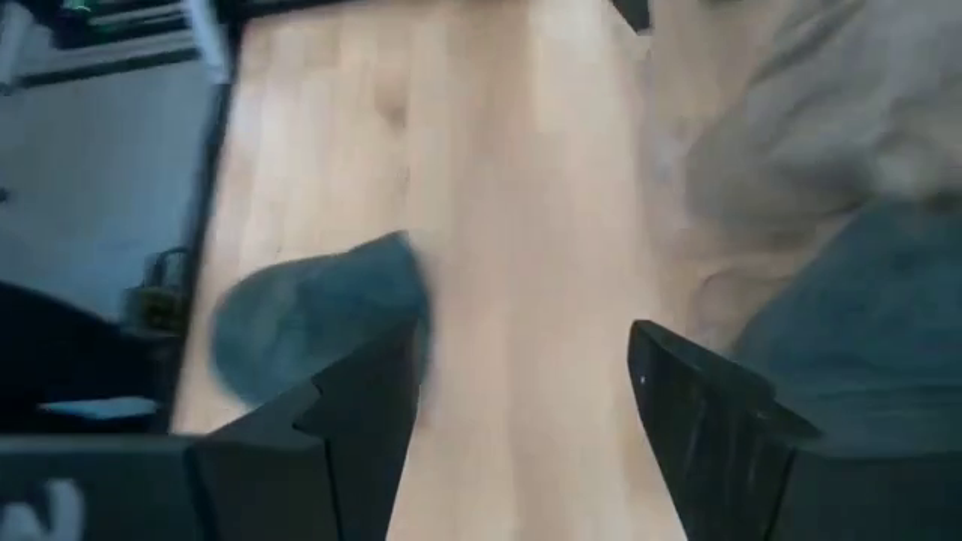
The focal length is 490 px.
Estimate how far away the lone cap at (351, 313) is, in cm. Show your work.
Real size ~ 20.9 cm
Edge pixels: (212, 342), (429, 298)
Size in the image = sqrt((429 - 212)**2 + (342 - 298)**2) = 221 px
Depth = focal length * real size / size in the image = 490 * 20.9 / 221 = 46.3 cm
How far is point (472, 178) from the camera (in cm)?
52.2
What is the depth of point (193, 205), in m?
0.568
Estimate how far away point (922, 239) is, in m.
0.236
